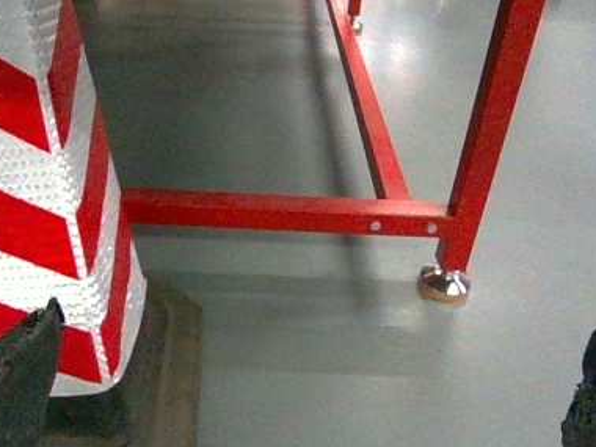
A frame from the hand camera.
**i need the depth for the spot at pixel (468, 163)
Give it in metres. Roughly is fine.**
0.87 metres

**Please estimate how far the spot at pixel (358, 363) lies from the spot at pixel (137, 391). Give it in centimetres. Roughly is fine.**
30 centimetres

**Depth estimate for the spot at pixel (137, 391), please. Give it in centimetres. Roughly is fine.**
73 centimetres

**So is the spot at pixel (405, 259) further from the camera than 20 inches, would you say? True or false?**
True

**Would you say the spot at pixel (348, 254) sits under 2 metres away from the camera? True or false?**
True

